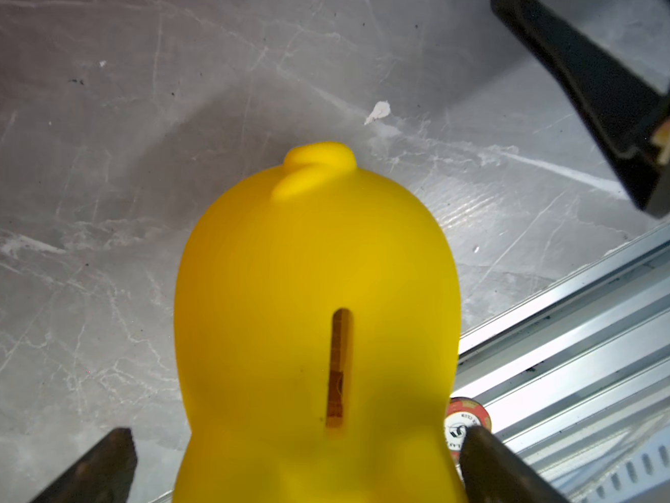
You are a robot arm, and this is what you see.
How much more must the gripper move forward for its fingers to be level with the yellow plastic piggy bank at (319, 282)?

1.2 centimetres

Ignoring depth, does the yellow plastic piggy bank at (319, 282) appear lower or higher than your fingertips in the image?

Higher

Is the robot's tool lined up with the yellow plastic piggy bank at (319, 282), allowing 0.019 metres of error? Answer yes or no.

No

